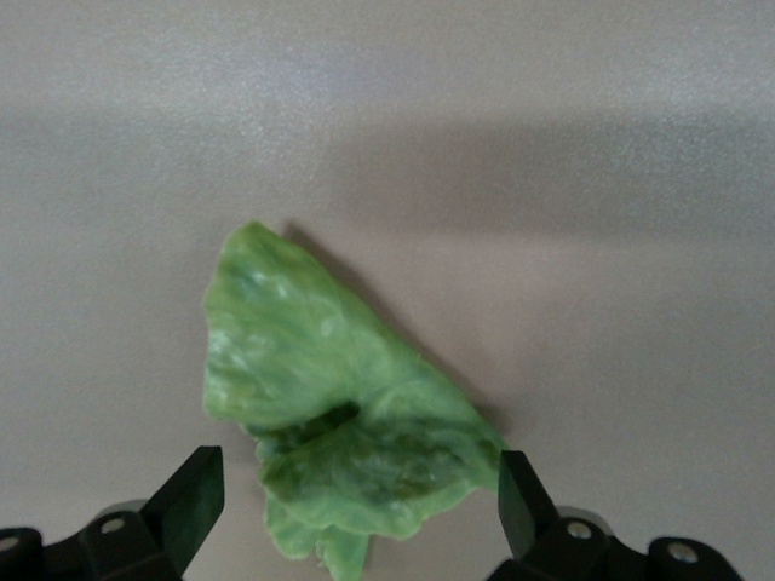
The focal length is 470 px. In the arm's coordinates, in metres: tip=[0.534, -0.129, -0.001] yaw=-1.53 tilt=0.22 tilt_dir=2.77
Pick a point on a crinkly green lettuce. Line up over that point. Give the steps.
Crinkly green lettuce: at (339, 412)
Where the gripper would land: (361, 473)
Error right in the picture ≈ -0.004 m
Error up in the picture ≈ 0.029 m
Picture right, in the arm's axes = (cos(yaw), sin(yaw)) = (cos(-1.53), sin(-1.53)) = (0.041, -0.999)
Picture up, in the arm's axes = (-sin(yaw), cos(yaw)) = (0.999, 0.041)
Move = error right × picture right + error up × picture up = -0.004 × (0.041, -0.999) + 0.029 × (0.999, 0.041) = (0.029, 0.005) m
Goal = tip + move = (0.534, -0.129) + (0.029, 0.005) = (0.563, -0.124) m
Distance to move = √(0.029² + 0.005²) = 0.029 m
Lined up to begin with (within 0.02 m)? 0.029 ≥ 0.02, so no
